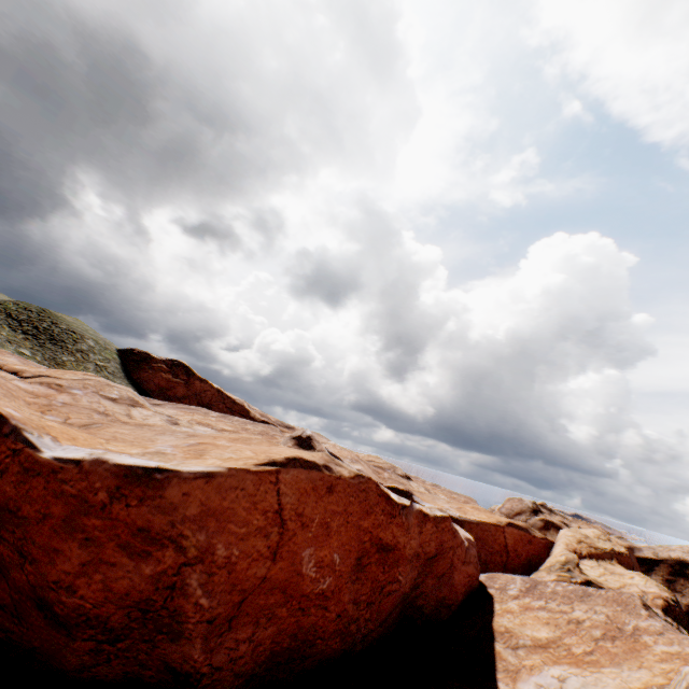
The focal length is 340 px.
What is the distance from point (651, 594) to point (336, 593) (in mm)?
30210

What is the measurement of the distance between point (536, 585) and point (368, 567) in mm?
14676

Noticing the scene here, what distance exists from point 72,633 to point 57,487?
15.5ft

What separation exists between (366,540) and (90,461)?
11208 millimetres

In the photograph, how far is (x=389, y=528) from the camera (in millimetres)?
16047

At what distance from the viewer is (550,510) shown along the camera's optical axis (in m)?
55.1

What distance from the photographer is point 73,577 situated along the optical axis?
9.63m

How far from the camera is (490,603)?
72.0ft

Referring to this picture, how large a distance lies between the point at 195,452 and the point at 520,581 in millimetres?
23679

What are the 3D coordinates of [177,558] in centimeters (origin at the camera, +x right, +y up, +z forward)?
(-495, -632, 1020)

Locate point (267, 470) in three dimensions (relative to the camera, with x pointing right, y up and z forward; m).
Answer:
(-2.68, -4.41, 12.02)

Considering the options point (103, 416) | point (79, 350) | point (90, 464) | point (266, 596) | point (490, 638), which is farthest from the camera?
point (79, 350)

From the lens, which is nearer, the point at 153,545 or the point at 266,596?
the point at 153,545

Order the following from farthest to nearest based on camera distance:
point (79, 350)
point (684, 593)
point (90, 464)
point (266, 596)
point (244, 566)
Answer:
point (79, 350) → point (684, 593) → point (266, 596) → point (244, 566) → point (90, 464)

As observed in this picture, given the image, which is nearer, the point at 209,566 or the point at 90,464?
the point at 90,464

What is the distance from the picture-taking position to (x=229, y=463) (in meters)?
12.0

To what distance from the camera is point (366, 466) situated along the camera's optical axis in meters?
44.2

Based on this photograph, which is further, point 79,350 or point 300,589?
point 79,350

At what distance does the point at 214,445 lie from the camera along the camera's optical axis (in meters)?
14.5

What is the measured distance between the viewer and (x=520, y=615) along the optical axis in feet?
66.6

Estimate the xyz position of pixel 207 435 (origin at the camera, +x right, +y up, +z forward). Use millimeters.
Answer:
(-6929, -4592, 17391)

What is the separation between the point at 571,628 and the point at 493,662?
4902 millimetres

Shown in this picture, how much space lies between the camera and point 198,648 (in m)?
10.8
